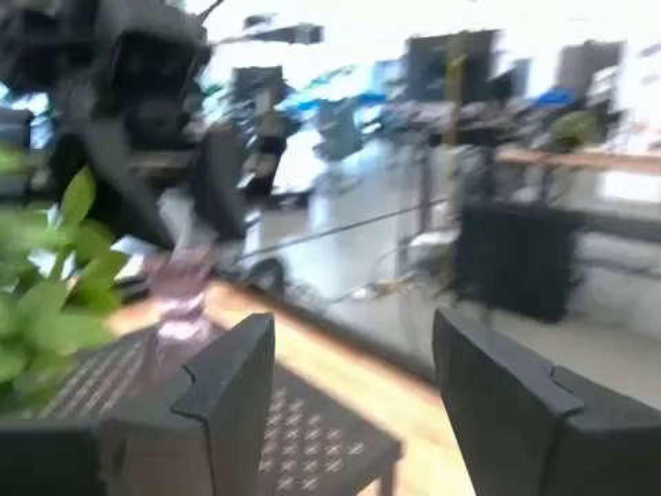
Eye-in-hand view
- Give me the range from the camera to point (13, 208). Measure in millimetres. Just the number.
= 166
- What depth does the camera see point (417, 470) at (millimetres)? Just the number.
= 391
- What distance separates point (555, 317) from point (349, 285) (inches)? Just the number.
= 46.1
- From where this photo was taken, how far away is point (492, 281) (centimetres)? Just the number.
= 249.7
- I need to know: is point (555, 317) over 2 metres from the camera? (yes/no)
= yes
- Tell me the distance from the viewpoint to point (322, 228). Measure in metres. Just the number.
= 3.955
